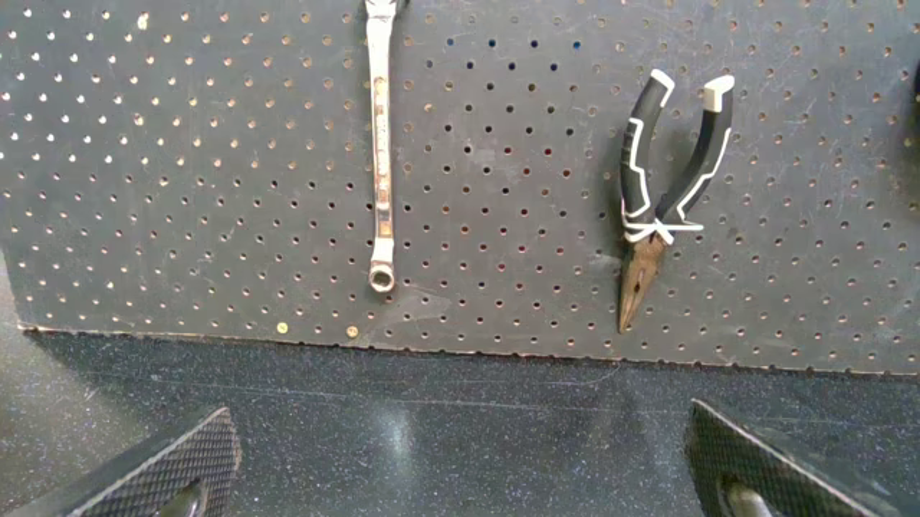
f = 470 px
How far ahead of the fingertips is the pliers, measured along the gripper's pointing direction? Reply in plain English. -> 20.3 centimeters forward.
what sideways move puts the gripper in line with the pliers? Reply in plain English. -> It comes to 11.0 centimeters right.
What's the approach-axis offset to the pegboard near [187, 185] from the fingertips? Reply in plain English. -> 22.6 centimeters along the approach axis.
